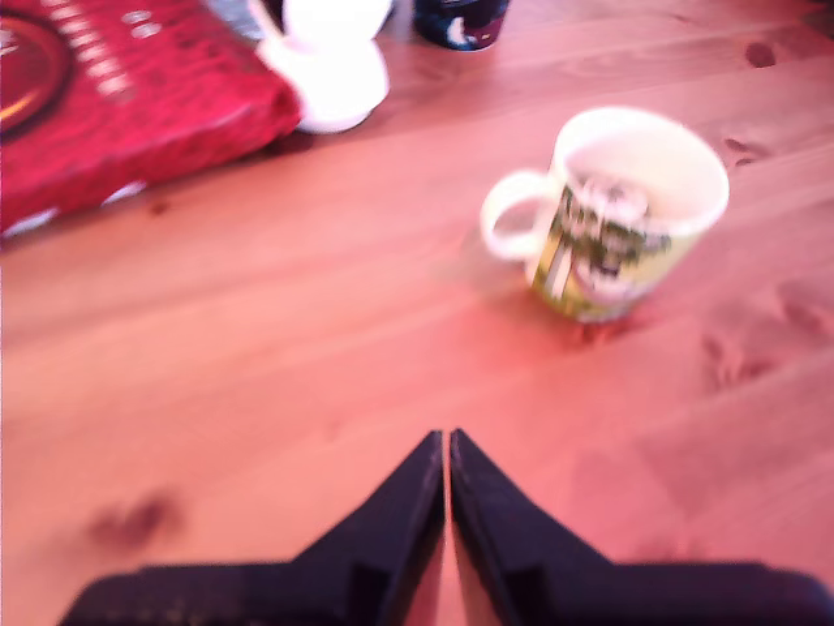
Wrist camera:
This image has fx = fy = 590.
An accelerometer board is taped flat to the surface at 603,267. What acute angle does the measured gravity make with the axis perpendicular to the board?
86°
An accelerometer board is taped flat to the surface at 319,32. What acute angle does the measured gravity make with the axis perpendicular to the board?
78°
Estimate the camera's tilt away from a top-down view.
35°
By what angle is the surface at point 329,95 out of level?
67°
